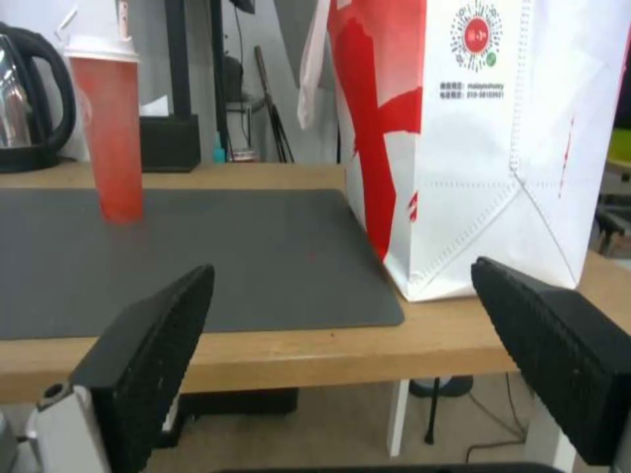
Query: How far off is the bag at (460, 151) from whoever took this picture?
Result: The depth is 29.6 cm.
Query: Checking: how far is the point at (557, 109) from my camera right now?
Result: 28.9 cm.
Query: Estimate the camera's range to the point at (49, 431).
Result: Approximately 6.0 cm.
Query: Camera-to-point at (535, 59) range?
Result: The camera is 27.9 cm from the point at (535, 59).
